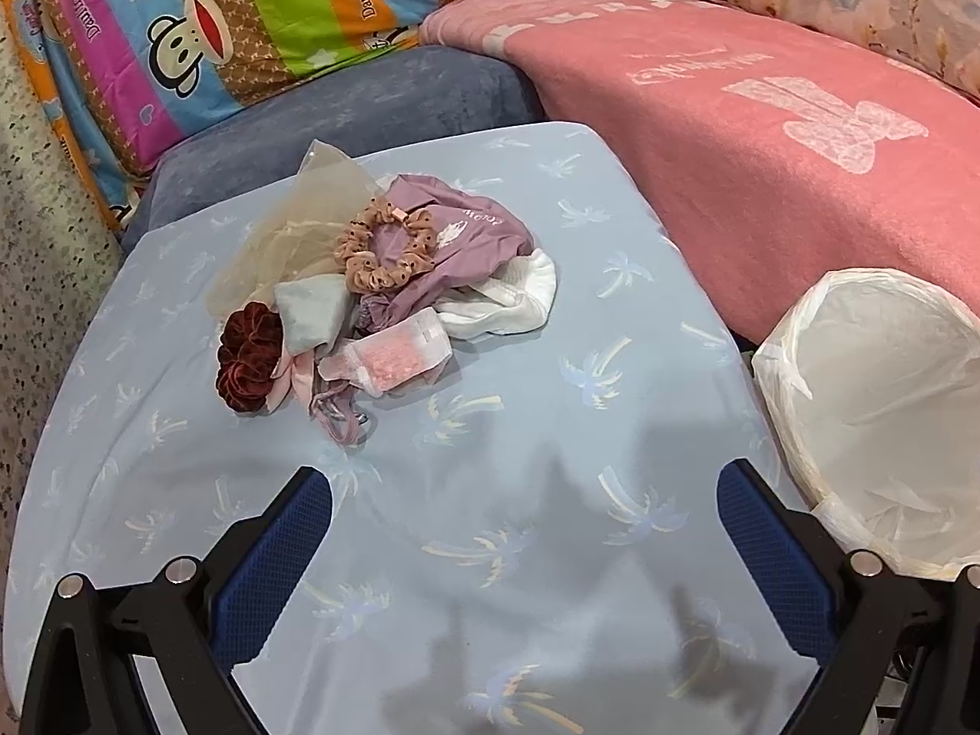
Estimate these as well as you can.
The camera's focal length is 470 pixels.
- Distance (the light blue table at pixel (514, 597), the dark red scrunchie at pixel (250, 358)): 0.217 m
- the pink packet at pixel (395, 358) real width: 0.036 m
- depth order the tan scrunchie at pixel (385, 243) vs the light blue table at pixel (514, 597) - farther: the tan scrunchie
